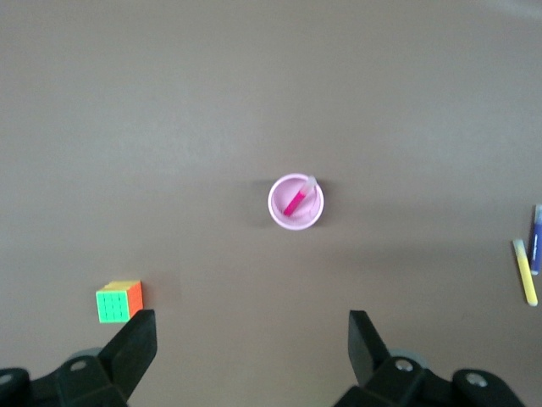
Depth of pixel (324,55) from the viewer? (in cm) Answer: 60 centimeters
How far does pixel (348,289) sit from pixel (423,202)? (in cm) Answer: 22 centimeters
Can you tell how far pixel (68,251) is from the camera? (in cm) Answer: 66 centimeters
Is pixel (190,285) less than 90 centimeters away from where the picture was taken? Answer: Yes
